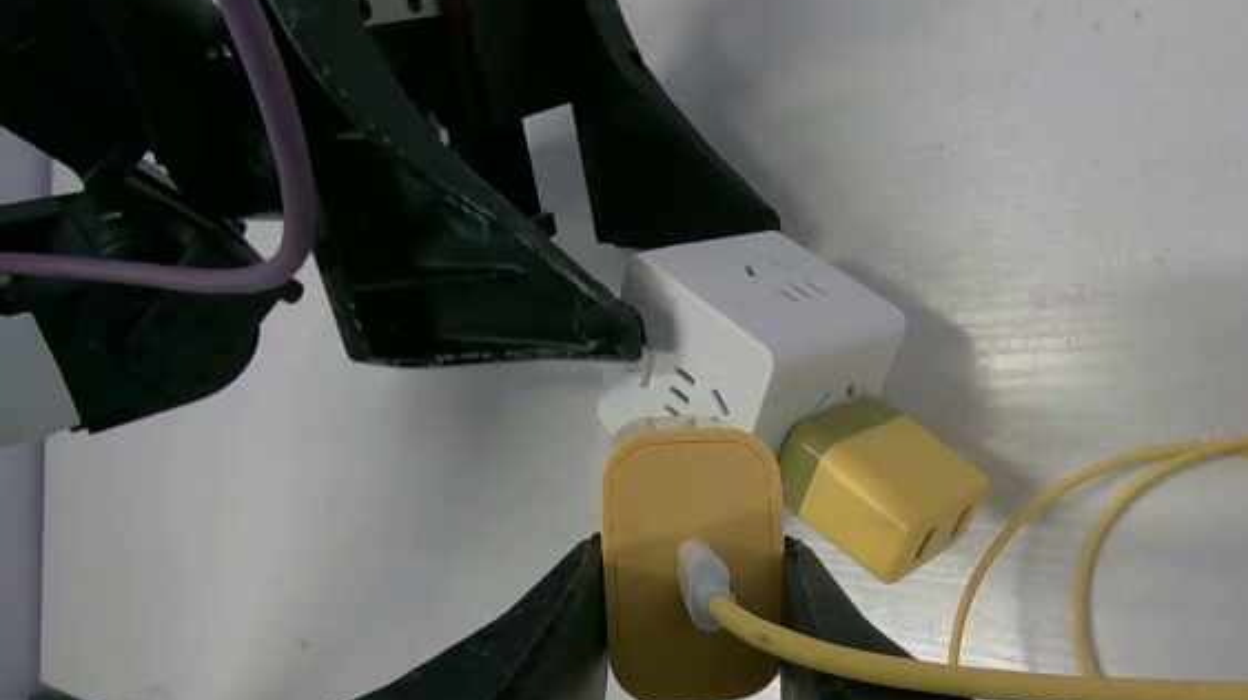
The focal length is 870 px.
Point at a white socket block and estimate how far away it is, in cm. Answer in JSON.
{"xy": [765, 337], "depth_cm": 22.0}
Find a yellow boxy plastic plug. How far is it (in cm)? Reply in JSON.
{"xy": [874, 481], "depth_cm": 22.3}
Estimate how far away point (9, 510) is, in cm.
69.7
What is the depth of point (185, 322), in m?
0.296
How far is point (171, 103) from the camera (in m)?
0.263
